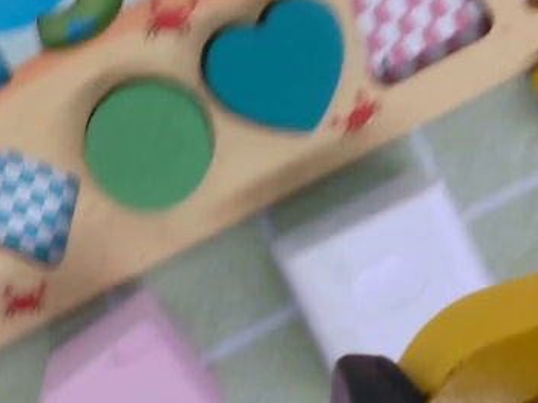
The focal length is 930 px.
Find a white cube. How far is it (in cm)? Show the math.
Position in the image: (383, 270)
Edges: (303, 314), (466, 231)
Size in pixels = √((466 − 303)² + (314 − 231)²) = 183 px
Real size ≈ 4.6 cm
Distance from the camera = focal length × real size ÷ size in pixels = 930 × 4.6 ÷ 183 = 23.4 cm
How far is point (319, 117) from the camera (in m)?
0.250
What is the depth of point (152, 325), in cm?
23.1
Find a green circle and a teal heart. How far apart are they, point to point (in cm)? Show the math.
Green circle: pixel (149, 141), depth ≈ 25.0 cm
Teal heart: pixel (278, 62), depth ≈ 24.7 cm
Offset in the image plane ≈ 4.0 cm
Depth offset = 25.0 − 24.7 = 0.3 cm
Distance = √(offset in the image plane² + depth offset²) = √(4.0² + 0.3²) = 4.0 cm
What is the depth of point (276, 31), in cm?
24.6
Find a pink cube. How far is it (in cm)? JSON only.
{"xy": [134, 396], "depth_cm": 23.3}
